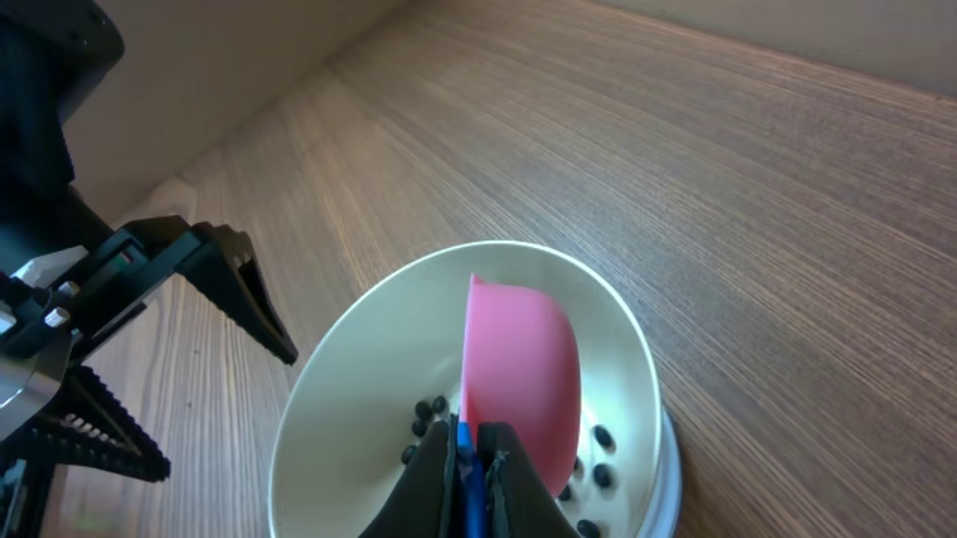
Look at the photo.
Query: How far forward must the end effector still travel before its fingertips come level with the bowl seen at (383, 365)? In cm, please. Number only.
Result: 14.6
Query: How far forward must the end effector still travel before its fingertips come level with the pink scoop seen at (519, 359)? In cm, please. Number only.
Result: 2.9
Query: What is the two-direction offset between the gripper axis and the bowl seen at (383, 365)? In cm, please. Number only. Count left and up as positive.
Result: [+5.0, -8.6]
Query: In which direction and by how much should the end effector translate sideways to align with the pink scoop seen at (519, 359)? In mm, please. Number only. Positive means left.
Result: -11
